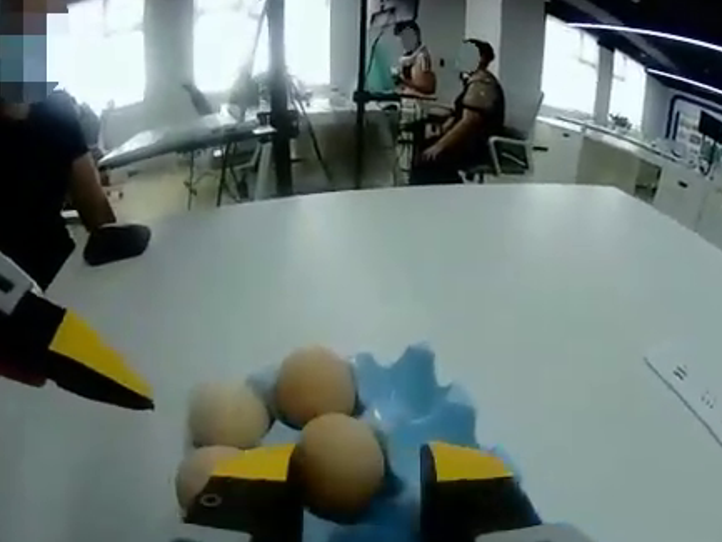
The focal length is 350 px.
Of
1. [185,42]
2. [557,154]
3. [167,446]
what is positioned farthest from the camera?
[185,42]

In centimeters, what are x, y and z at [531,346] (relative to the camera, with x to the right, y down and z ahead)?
(13.8, 6.0, 25.7)

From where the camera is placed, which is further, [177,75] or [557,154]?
[177,75]

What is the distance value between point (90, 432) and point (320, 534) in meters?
0.177

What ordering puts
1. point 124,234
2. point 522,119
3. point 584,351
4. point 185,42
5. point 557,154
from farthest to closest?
point 185,42 → point 557,154 → point 522,119 → point 124,234 → point 584,351

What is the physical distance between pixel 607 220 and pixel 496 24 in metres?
3.933

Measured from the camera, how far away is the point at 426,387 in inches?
7.55

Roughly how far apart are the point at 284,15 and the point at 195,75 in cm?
379.7

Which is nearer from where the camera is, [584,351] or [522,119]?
[584,351]

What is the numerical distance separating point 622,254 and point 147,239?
0.655 m

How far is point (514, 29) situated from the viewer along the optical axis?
311.7 centimetres

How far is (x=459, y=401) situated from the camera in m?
0.172

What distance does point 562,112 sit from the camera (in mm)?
4375

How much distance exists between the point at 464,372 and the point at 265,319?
16.2 centimetres

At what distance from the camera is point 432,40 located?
152.59 inches

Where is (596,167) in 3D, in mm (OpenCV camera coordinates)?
(2105, -948, 2548)

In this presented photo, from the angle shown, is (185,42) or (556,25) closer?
(185,42)

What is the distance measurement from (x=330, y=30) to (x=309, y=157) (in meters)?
2.873

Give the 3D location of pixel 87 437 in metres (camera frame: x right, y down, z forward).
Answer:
(-0.183, 0.109, 0.161)

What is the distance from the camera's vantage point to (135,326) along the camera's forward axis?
26.3 cm

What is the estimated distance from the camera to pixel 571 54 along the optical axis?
400.7cm

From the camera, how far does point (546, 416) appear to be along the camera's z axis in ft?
0.643

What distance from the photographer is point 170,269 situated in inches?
13.65
